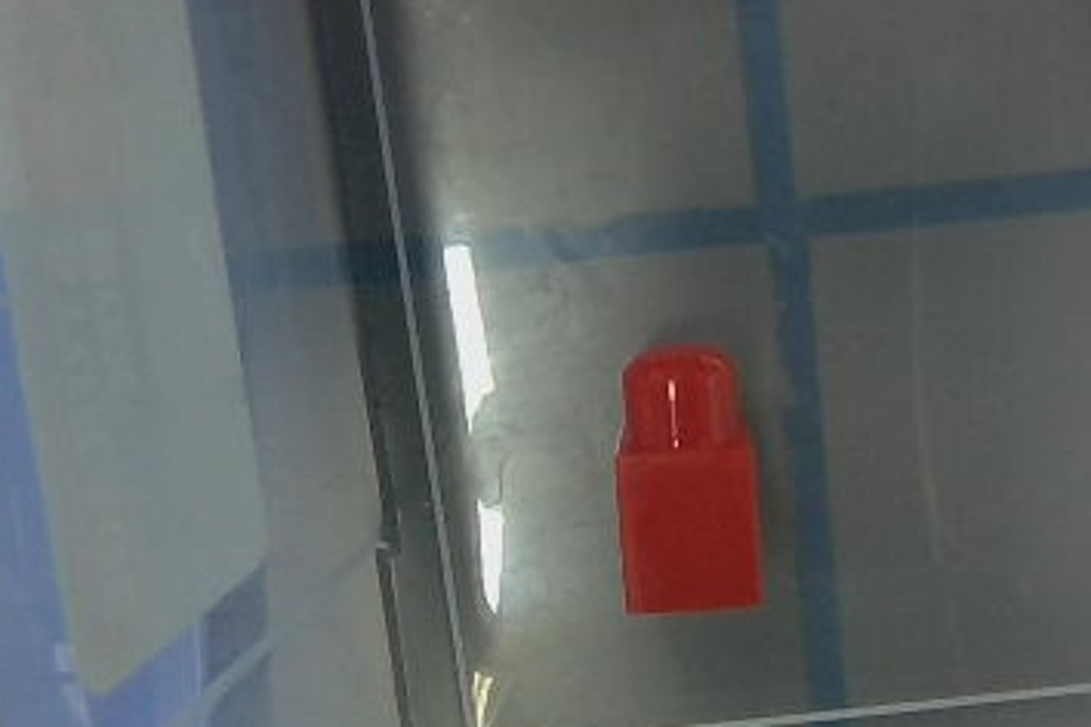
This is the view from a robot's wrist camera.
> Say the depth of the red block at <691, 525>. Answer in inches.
Looks like 12.4 in.
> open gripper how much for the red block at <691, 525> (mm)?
Maybe 31 mm.
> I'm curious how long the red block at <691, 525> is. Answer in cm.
I'd guess 5.9 cm.
